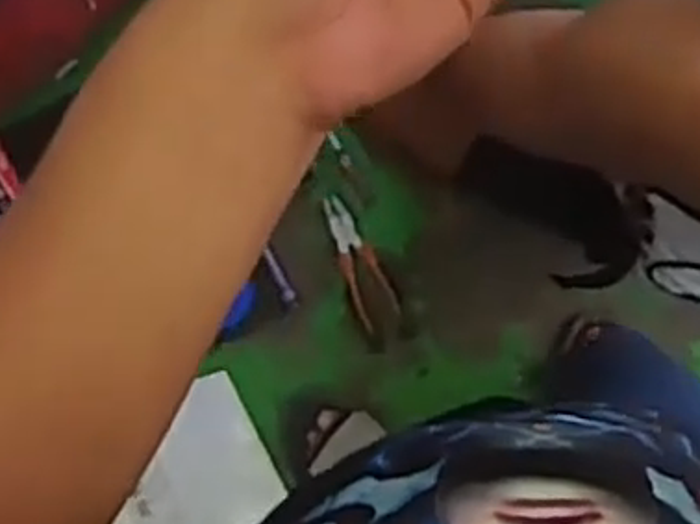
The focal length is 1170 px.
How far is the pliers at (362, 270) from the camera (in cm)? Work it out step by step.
Edges: (334, 193), (384, 345)
True size across the view: about 20.5 cm
Apparent size = sqrt((384 - 334)^2 + (345 - 193)^2) = 160 px
Depth = focal length * true size / apparent size = 1170 * 20.5 / 160 = 149.9 cm
